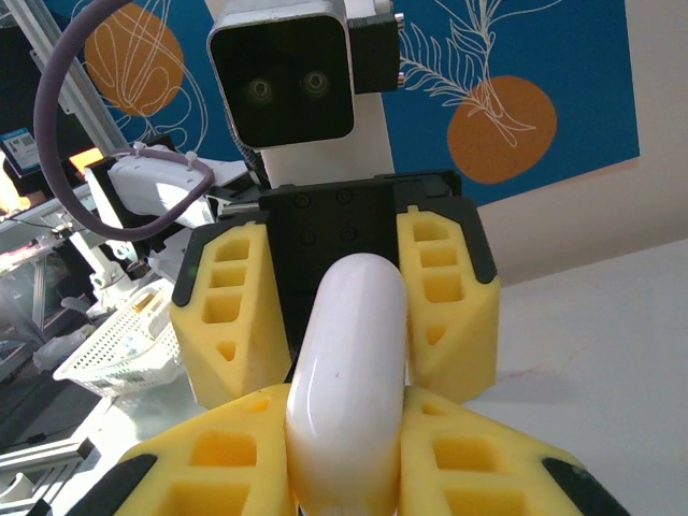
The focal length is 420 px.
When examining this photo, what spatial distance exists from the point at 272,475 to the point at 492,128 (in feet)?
2.22

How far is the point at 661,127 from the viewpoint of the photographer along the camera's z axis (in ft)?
2.05

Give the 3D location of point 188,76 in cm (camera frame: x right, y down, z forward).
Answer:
(-24.0, -28.3, 65.6)

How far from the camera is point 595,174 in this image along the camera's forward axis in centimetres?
66.5

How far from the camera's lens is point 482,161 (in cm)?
67.2

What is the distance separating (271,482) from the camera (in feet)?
0.20

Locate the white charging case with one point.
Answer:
(346, 376)

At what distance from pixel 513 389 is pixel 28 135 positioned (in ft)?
2.95

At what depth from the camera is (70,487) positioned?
0.67 m

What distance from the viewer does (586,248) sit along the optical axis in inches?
28.49

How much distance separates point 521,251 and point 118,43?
737mm

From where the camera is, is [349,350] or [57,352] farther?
[57,352]

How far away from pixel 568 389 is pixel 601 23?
0.49 metres

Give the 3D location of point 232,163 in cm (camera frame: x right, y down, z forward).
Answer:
(-8.8, -7.6, 34.0)

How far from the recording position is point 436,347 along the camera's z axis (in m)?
0.10

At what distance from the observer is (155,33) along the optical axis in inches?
24.91

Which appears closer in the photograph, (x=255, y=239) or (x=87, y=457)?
(x=255, y=239)
